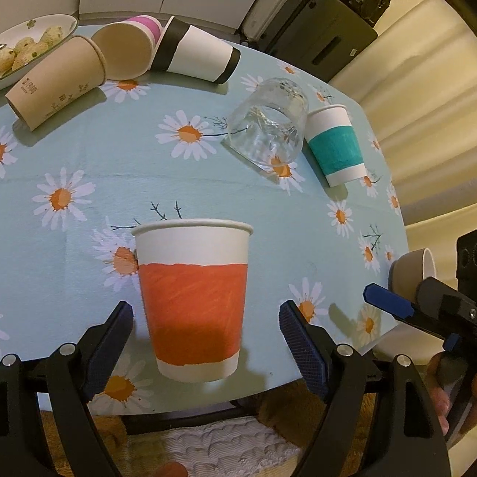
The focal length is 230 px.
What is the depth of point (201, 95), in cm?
22.0
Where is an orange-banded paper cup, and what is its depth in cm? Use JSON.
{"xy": [194, 297], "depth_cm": 11.3}
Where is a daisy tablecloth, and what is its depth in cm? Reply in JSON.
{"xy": [67, 154], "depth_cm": 16.0}
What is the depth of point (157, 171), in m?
0.18
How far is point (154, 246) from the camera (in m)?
0.12
